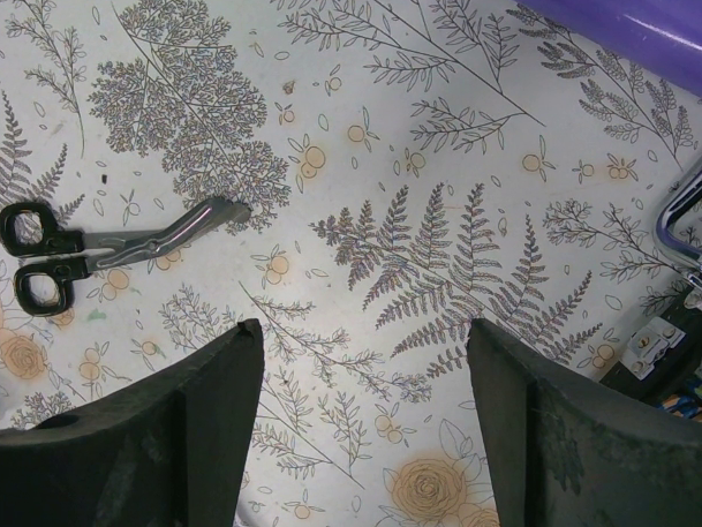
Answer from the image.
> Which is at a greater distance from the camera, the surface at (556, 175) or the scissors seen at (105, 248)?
scissors seen at (105, 248)
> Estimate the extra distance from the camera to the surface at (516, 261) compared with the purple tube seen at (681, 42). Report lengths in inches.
2.3
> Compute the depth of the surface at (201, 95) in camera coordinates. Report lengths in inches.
10.3
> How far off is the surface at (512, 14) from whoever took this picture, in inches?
9.2
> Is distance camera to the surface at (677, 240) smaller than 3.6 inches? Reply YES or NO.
NO
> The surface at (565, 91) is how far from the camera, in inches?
9.3
